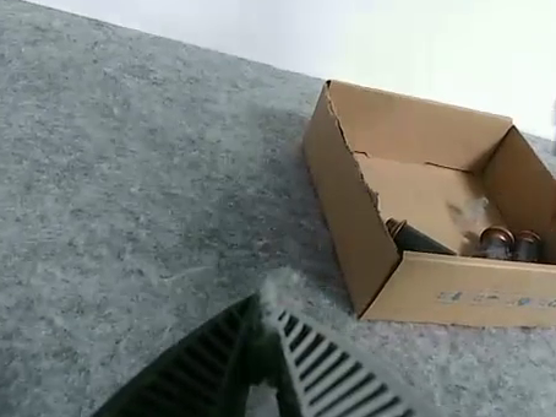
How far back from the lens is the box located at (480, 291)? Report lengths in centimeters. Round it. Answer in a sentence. Along the camera's viewing axis, the box located at (480, 291) is 27 centimeters out.
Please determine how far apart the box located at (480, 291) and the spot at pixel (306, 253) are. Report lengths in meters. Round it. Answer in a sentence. The 3D distance between the box located at (480, 291) and the spot at pixel (306, 253) comes to 0.09 meters.
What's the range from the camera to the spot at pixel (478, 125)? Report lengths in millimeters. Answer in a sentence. The estimated depth of the spot at pixel (478, 125) from the camera is 393 millimeters.
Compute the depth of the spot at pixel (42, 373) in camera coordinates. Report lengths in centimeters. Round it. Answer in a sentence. The spot at pixel (42, 373) lies at roughly 21 centimeters from the camera.
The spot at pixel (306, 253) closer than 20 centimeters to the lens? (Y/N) N
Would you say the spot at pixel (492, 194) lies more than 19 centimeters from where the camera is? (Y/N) Y
